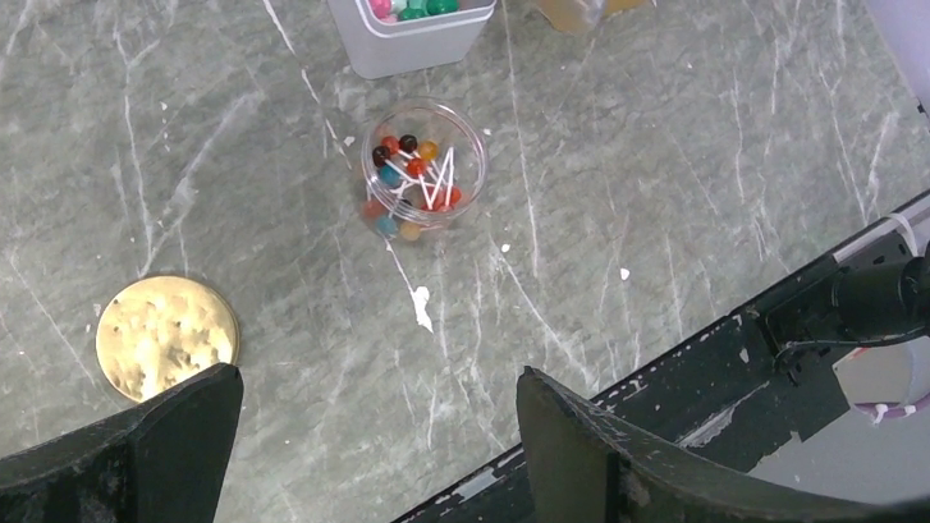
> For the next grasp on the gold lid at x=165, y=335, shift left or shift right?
left
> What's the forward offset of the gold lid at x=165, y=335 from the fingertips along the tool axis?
12.1 cm
